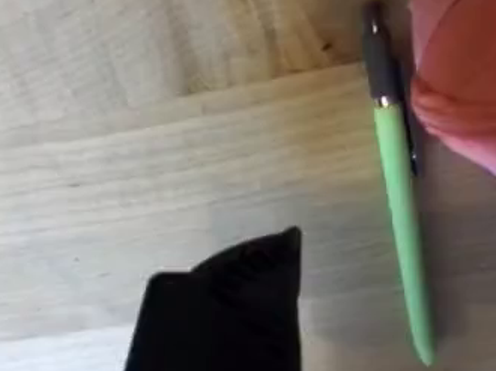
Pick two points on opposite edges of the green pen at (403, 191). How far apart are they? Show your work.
Physical size ≈ 14.8 cm
Endpoints: (372, 5), (432, 362)
Apparent size = √((432 - 372)² + (362 - 5)²) = 362 px
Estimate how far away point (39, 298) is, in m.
0.240
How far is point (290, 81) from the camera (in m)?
0.205
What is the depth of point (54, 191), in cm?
22.3
